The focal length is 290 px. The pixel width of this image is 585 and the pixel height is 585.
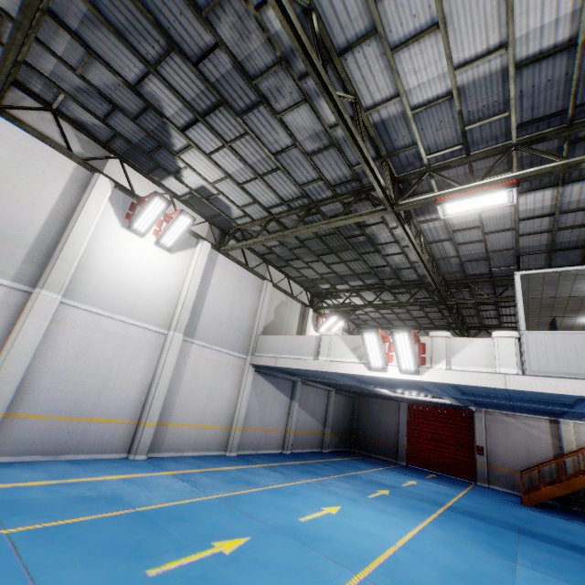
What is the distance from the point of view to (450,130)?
7.03 metres

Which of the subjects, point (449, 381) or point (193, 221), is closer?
point (449, 381)

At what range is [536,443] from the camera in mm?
15734

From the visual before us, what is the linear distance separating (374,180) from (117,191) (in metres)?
8.13

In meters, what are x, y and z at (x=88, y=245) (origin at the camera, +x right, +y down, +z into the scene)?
(-6.15, -1.42, 8.80)

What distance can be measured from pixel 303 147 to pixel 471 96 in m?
4.02

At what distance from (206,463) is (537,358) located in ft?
35.1

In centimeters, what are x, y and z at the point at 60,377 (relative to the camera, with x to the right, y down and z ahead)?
(-637, 232, 804)

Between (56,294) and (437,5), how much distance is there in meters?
10.5

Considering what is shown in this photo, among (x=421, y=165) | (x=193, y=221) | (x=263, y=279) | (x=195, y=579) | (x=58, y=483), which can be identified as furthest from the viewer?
(x=263, y=279)

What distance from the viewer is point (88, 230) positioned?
28.3ft

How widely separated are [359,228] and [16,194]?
409 inches

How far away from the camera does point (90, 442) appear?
8.48 metres

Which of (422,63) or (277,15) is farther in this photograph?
(422,63)

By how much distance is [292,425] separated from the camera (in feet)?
51.1

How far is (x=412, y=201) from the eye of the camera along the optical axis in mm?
7996

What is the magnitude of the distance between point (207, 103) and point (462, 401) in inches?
578

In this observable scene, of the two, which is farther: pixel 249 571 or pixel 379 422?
pixel 379 422

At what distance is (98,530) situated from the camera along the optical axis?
191 inches

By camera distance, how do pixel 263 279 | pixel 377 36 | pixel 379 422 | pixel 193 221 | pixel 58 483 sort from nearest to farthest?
1. pixel 377 36
2. pixel 58 483
3. pixel 193 221
4. pixel 263 279
5. pixel 379 422

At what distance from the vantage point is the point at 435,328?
20.8m

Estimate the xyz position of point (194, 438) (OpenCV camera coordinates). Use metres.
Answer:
(-3.75, 5.56, 11.16)

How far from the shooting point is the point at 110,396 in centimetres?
897
